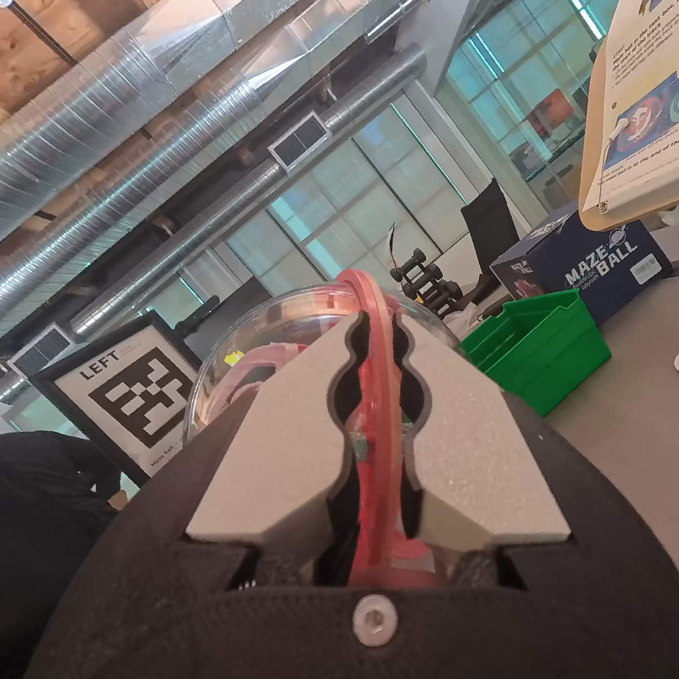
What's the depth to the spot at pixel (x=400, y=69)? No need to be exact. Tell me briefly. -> I'd say 4.6 meters.
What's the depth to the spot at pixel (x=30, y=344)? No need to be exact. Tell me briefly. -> I'd say 4.7 meters.
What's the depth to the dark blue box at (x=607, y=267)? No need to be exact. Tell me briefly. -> I'd say 0.5 meters.
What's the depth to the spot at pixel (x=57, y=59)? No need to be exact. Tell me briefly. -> I'd say 2.9 meters.
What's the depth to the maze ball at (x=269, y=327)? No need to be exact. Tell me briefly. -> I'd say 0.2 meters.
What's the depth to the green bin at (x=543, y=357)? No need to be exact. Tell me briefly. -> I'd say 0.5 meters.
